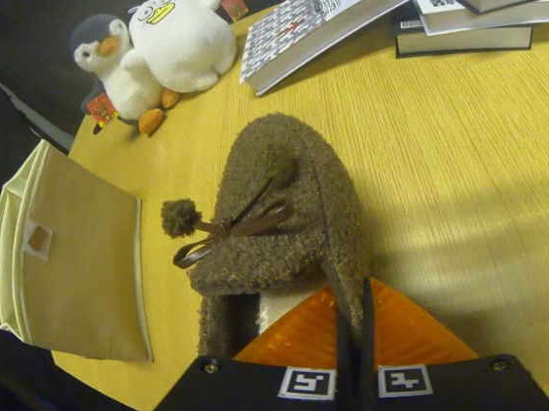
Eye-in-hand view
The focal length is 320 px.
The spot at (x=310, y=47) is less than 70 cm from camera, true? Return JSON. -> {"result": true}
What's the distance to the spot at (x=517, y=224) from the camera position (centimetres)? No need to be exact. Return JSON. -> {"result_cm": 19}
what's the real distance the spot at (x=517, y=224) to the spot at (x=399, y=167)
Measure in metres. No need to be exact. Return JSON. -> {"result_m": 0.12}
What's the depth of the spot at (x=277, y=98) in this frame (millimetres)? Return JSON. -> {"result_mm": 382}
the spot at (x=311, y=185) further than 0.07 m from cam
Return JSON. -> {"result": true}
